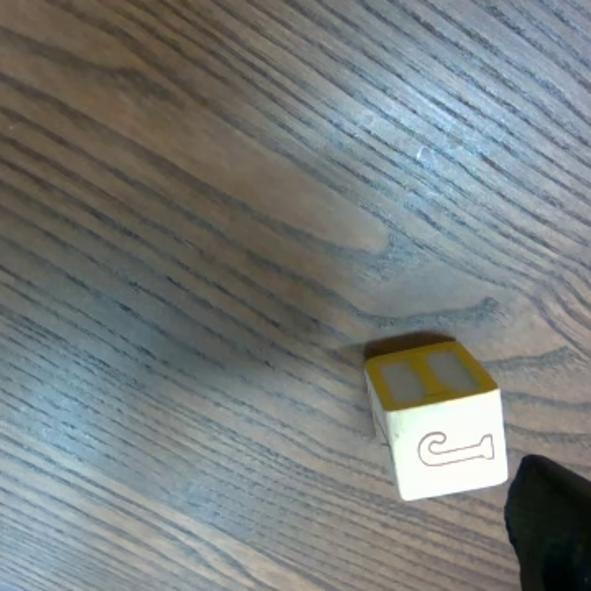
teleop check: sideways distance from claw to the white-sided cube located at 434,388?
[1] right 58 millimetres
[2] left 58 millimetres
1
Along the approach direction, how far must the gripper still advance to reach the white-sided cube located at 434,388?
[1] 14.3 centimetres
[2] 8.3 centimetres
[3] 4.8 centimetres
3
